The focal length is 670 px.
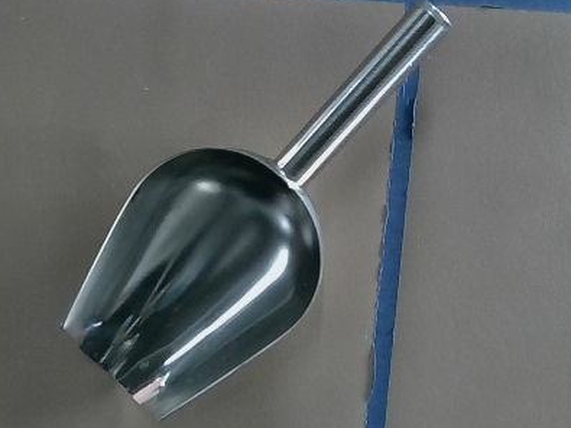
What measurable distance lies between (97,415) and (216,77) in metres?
0.191

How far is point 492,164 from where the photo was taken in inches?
13.07

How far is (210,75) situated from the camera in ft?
1.128

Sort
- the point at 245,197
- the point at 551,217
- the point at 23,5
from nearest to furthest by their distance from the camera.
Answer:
the point at 245,197
the point at 551,217
the point at 23,5

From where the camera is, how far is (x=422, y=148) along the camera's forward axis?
335mm

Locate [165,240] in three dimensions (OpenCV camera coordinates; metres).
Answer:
(-0.057, 0.013, 0.317)

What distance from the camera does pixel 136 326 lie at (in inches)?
12.96

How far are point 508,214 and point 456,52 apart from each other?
84 millimetres

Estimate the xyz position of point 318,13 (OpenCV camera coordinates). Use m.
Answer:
(0.017, -0.101, 0.337)

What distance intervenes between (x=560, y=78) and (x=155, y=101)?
20.3 centimetres

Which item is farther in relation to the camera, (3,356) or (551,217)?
(3,356)

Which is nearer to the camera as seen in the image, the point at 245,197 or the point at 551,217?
the point at 245,197

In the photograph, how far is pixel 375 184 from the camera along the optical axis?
13.32 inches

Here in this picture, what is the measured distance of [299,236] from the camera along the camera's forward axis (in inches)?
12.16

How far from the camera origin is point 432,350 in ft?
1.114

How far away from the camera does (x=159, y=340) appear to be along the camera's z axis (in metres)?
0.328

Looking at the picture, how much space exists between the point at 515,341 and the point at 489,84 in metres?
0.129

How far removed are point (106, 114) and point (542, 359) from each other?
256 millimetres

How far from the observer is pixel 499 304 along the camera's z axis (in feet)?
1.099

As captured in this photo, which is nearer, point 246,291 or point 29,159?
point 246,291

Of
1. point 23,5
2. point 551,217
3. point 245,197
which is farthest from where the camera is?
point 23,5

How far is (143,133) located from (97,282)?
80 mm

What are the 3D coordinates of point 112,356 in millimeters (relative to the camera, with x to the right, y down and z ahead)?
(-88, 72, 337)
